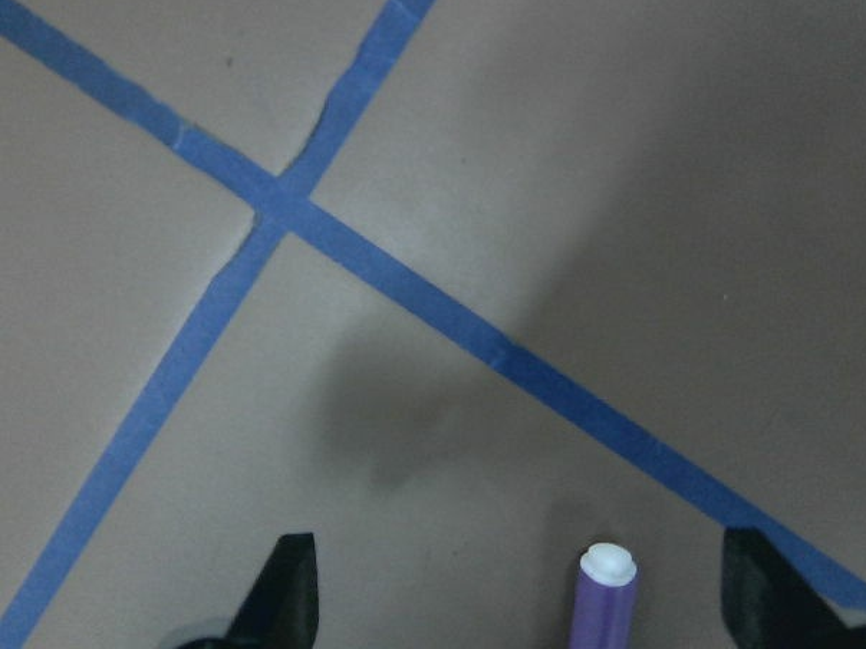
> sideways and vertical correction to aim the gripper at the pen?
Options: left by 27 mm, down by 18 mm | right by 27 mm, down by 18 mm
right by 27 mm, down by 18 mm
